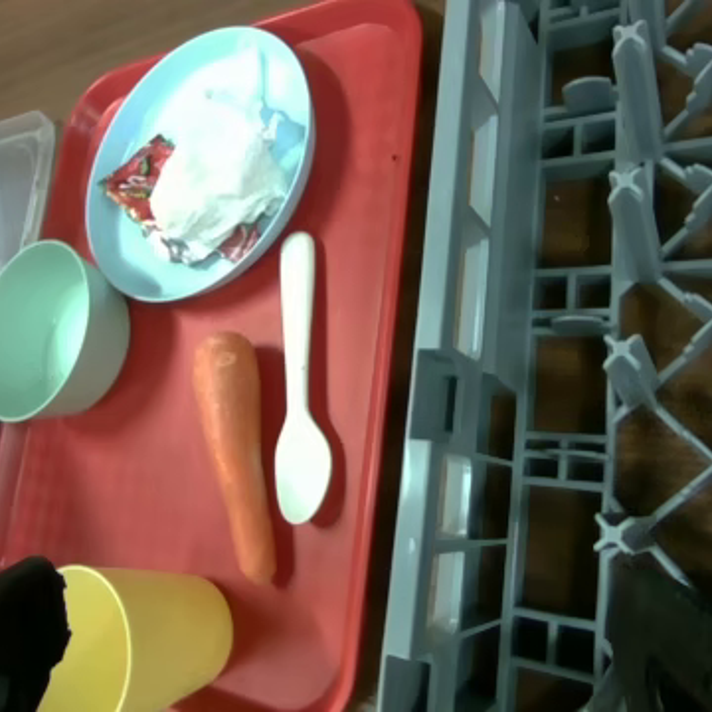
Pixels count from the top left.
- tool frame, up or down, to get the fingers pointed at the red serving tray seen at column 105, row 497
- Down.
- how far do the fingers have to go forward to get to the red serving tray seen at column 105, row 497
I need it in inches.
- Roughly 10.1 inches.
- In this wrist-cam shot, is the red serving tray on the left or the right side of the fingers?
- Left.
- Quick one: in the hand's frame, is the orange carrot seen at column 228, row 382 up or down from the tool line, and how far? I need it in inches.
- 3.2 inches down.
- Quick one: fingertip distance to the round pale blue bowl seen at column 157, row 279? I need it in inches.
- Roughly 13.8 inches.
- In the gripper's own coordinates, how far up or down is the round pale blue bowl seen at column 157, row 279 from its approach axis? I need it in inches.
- 2.3 inches down.
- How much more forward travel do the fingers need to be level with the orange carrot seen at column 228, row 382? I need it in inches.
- Roughly 8.8 inches.
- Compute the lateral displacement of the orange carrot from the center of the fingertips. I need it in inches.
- 2.2 inches to the left.
